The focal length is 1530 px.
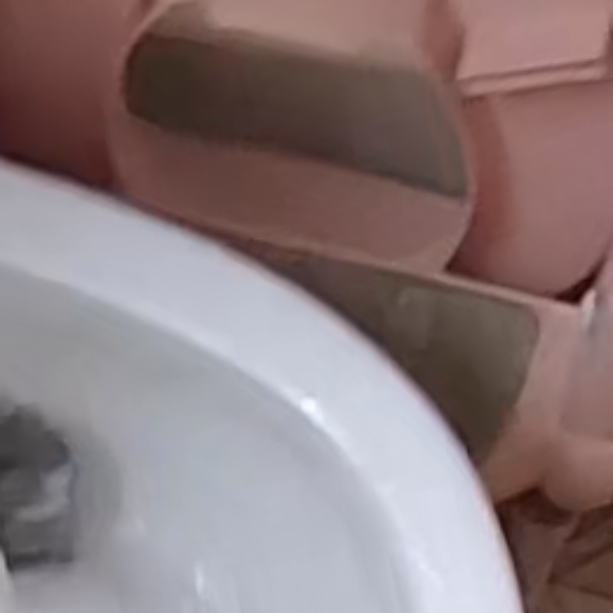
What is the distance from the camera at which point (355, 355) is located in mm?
516

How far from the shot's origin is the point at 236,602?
61.7 cm

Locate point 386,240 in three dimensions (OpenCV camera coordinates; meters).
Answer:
(0.042, -0.034, 0.814)

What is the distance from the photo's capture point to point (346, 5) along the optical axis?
560mm

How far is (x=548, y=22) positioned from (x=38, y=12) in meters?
0.201

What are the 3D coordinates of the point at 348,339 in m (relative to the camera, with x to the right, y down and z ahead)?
(0.014, 0.011, 0.518)

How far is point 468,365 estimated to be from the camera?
65.6 cm

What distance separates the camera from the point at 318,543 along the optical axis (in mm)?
610

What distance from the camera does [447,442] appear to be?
50.3cm

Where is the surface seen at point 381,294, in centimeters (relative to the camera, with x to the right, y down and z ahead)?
(3.2, -0.5, 64.7)

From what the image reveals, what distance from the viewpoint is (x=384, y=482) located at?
0.501 metres

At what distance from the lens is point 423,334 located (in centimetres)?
65.9

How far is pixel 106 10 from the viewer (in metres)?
0.581
